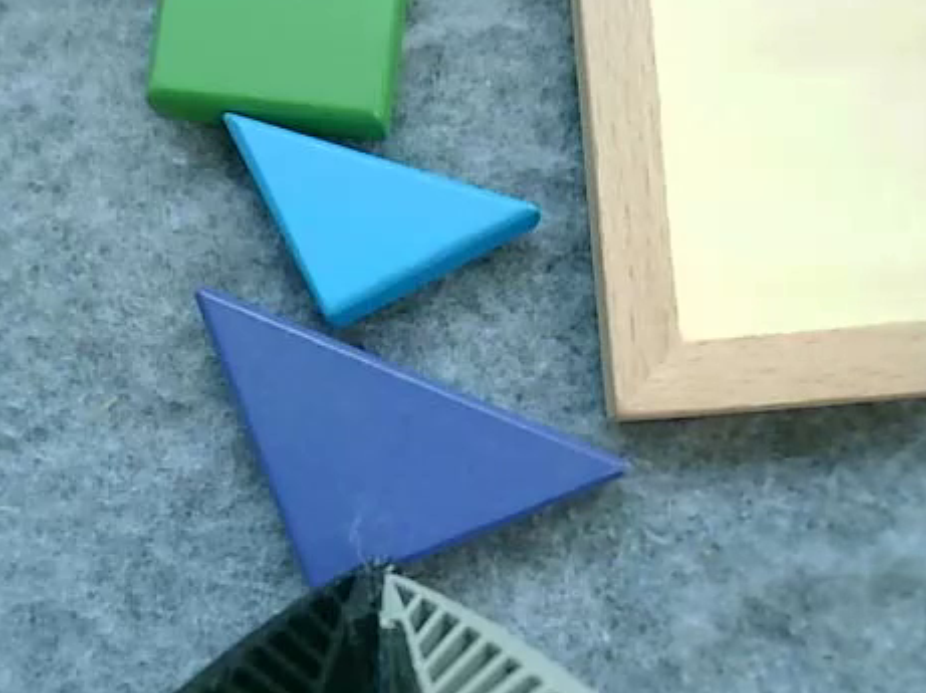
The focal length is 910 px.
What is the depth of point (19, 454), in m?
0.136
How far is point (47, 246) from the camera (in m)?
0.137
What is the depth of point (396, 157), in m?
0.135
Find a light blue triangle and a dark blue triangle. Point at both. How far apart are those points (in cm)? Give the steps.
Light blue triangle: at (370, 227), depth: about 12.7 cm
Dark blue triangle: at (392, 448), depth: about 12.4 cm
Offset in the image plane: about 3.1 cm
Depth offset = 12.7 - 12.4 = 0.3 cm
Straight-line distance = sqrt(offset in the image plane^2 + depth offset^2) = sqrt(3.1^2 + 0.3^2) = 3.1 cm
